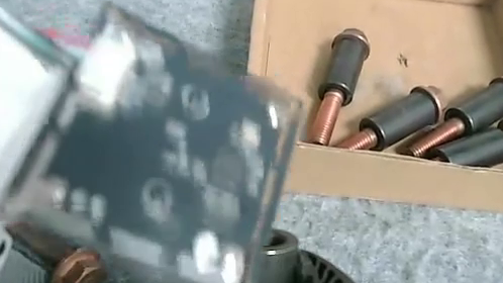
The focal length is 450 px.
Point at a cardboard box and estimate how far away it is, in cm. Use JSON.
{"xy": [455, 13], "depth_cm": 28.8}
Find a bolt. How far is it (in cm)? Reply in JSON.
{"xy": [349, 46], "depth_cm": 23.8}
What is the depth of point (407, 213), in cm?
20.6
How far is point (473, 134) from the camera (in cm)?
21.9
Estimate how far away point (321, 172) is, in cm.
19.0
